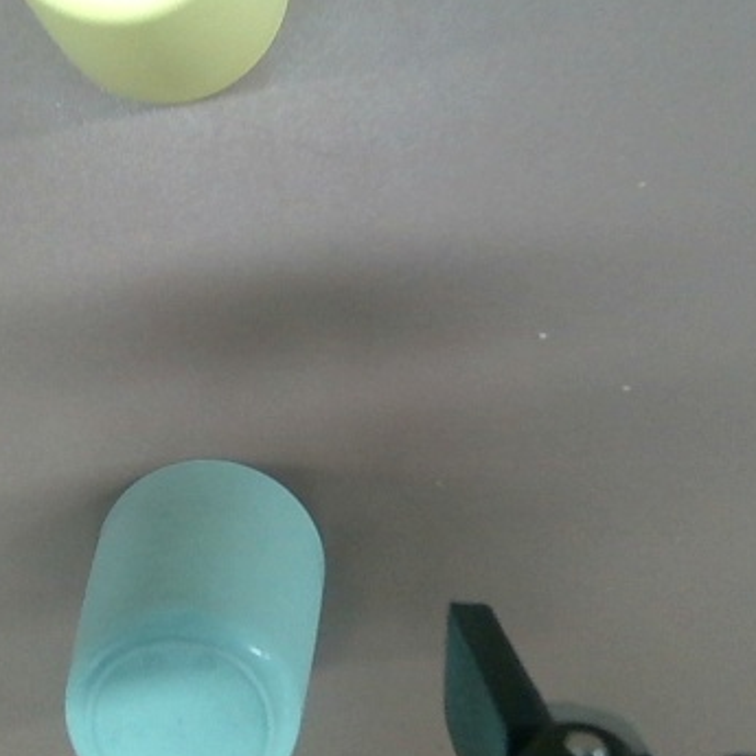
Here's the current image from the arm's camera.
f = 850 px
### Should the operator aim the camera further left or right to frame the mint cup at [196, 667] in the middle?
left

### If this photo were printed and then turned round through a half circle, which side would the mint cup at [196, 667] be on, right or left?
right

